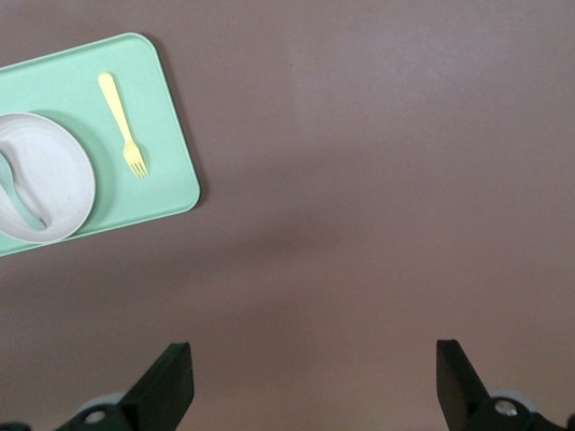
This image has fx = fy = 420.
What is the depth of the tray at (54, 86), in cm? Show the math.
Real size ≈ 26.8 cm
Opposite edges: (69, 50), (119, 227)
Size in pixels = sqrt((119 - 69)^2 + (227 - 50)^2) = 184 px
Depth = focal length * real size / size in pixels = 420 * 26.8 / 184 = 61.2 cm
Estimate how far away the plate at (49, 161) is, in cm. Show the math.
Real size ≈ 19.1 cm
Opposite edges: (45, 117), (45, 243)
Size in pixels = 243 - 117 = 126 px
Depth = focal length * real size / size in pixels = 420 * 19.1 / 126 = 63.7 cm
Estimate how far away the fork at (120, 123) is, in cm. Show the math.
Real size ≈ 15.7 cm
Opposite edges: (102, 73), (140, 176)
Size in pixels = sqrt((140 - 102)^2 + (176 - 73)^2) = 110 px
Depth = focal length * real size / size in pixels = 420 * 15.7 / 110 = 59.9 cm
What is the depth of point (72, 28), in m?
0.59
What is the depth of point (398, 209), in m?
0.63
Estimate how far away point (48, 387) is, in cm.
72.3
